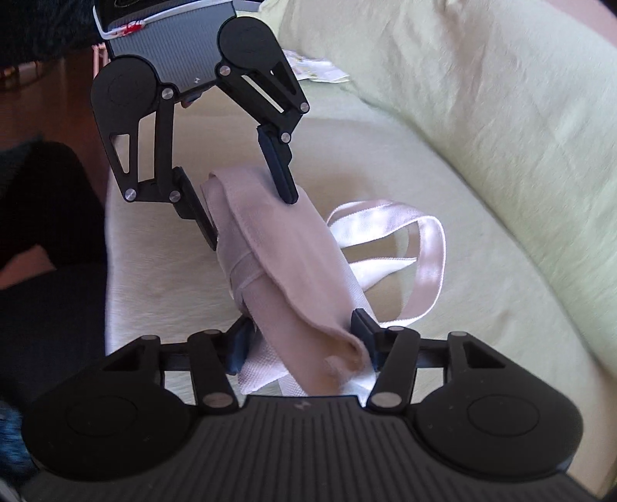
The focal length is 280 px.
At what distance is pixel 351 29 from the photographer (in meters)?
0.625

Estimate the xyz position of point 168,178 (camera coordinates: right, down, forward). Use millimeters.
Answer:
(-72, -37, 144)

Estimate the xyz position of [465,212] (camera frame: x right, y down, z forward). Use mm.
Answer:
(227, -47, 350)

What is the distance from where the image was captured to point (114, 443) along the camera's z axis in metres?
0.035

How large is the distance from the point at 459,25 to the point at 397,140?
1.013 ft

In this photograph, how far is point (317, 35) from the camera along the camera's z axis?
2.402ft

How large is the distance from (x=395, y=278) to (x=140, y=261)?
0.665ft

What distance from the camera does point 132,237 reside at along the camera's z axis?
0.189 meters

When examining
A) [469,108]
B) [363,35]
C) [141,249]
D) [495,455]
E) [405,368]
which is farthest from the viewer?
[363,35]

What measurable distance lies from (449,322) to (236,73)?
0.783 feet

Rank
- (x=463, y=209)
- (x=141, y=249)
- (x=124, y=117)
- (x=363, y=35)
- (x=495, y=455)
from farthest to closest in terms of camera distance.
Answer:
(x=363, y=35) > (x=463, y=209) > (x=141, y=249) > (x=124, y=117) > (x=495, y=455)

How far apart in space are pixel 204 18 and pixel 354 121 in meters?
0.399

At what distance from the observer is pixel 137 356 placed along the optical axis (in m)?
0.073

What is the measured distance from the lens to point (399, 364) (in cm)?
7.3

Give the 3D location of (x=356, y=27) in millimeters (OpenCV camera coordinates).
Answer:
(152, -598, 611)

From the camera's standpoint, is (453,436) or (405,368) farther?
(405,368)

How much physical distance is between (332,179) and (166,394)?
27.7cm

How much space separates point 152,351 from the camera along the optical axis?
72mm

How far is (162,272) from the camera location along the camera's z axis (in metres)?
0.175

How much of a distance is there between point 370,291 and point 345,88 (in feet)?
2.084

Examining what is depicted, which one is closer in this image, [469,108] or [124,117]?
[124,117]

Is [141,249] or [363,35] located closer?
[141,249]

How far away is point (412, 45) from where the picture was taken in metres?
0.501
